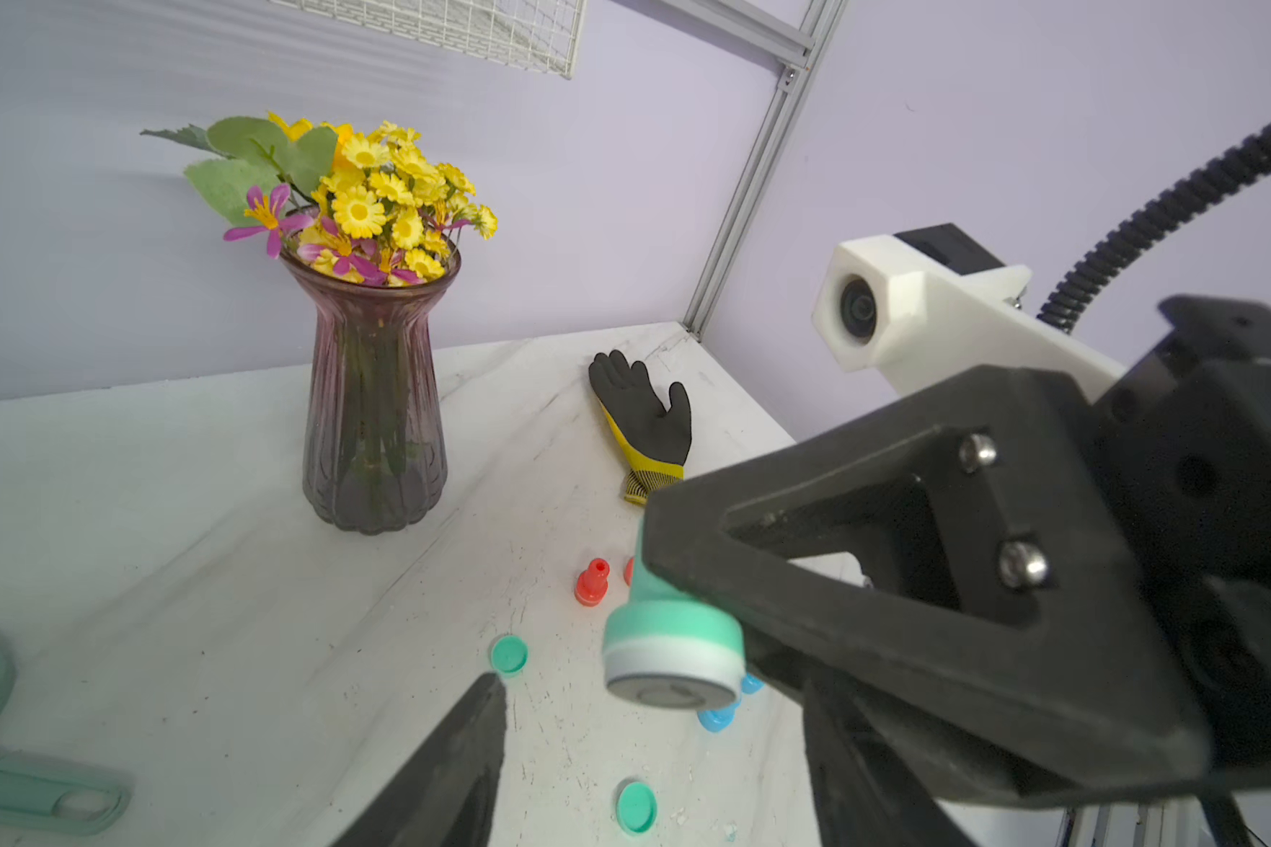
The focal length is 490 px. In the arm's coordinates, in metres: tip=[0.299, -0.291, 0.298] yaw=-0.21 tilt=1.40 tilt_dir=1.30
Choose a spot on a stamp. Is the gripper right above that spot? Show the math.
Stamp: at (673, 652)
Where the gripper would land: (661, 701)
Offset right in the image ~ -0.004 m
Offset up in the image ~ -0.001 m
Image right, in the arm's axes = (cos(yaw), sin(yaw)) = (cos(-0.21), sin(-0.21)) = (0.978, -0.208)
Image up, in the arm's axes = (-sin(yaw), cos(yaw)) = (0.208, 0.978)
Move = offset right * image right + offset up * image up = -0.004 * (0.978, -0.208) + (-0.001) * (0.208, 0.978) = (-0.004, 0.000) m
Target = tip + move = (0.299, -0.291) + (-0.004, 0.000) = (0.295, -0.291) m
Distance to move = sqrt((-0.004)**2 + 0.000**2) = 0.004 m
Lined up (within 0.02 m)? 0.004 < 0.02, so yes
